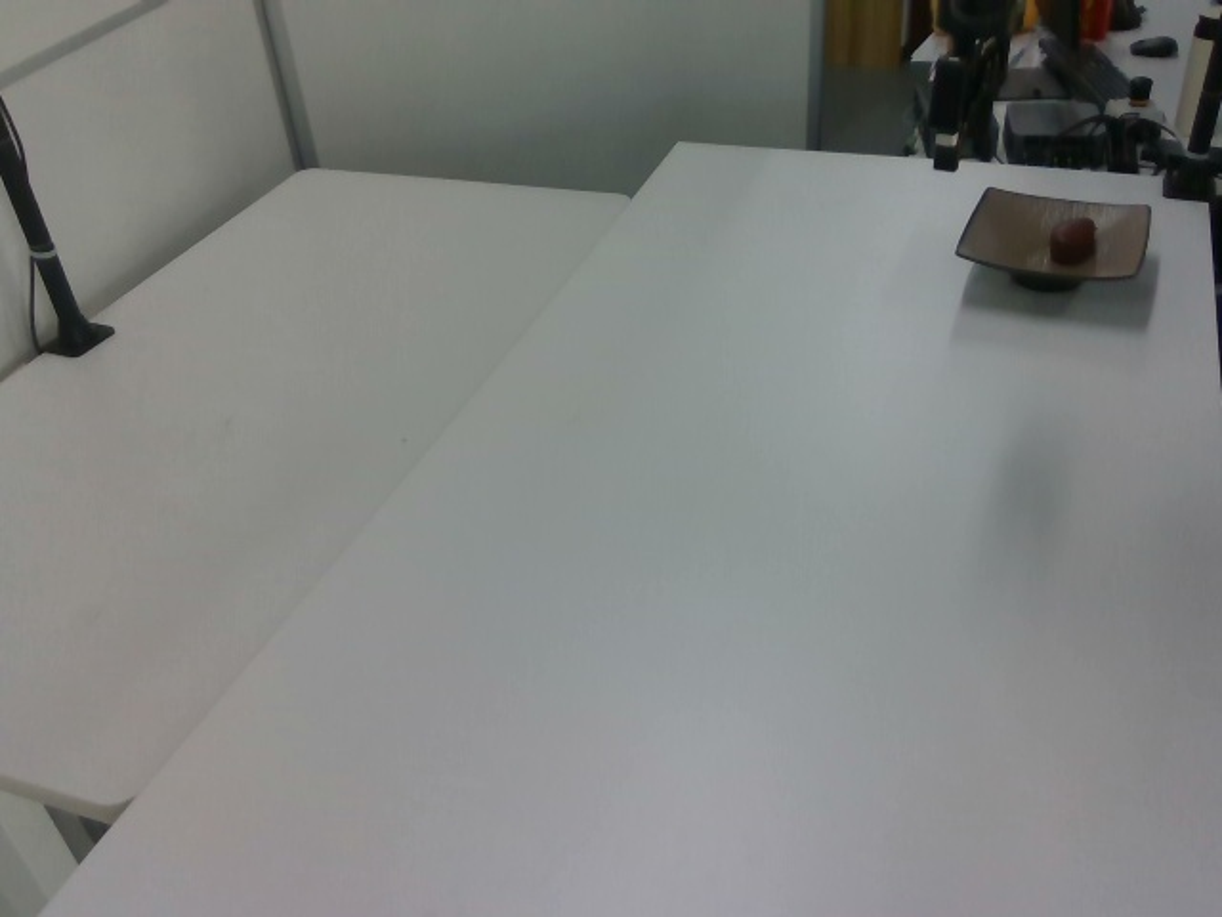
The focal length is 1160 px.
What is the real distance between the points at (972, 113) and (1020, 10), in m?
0.130
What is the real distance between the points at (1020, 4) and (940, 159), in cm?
14.2
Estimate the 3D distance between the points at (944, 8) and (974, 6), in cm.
3.1
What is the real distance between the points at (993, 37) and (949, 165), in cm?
11.3
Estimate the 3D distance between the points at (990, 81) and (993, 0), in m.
0.107
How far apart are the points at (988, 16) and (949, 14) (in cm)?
3.3
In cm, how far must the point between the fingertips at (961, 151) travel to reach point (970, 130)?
4.4
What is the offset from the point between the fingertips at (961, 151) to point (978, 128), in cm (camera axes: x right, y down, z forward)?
2.4, -2.8, 2.4
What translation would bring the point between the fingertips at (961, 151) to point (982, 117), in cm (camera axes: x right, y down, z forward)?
2.5, -3.7, 1.6
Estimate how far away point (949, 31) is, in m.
1.019
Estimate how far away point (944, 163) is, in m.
1.060
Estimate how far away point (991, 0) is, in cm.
98.9
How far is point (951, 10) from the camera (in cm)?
101.0
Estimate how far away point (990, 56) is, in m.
1.054
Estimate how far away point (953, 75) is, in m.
1.003
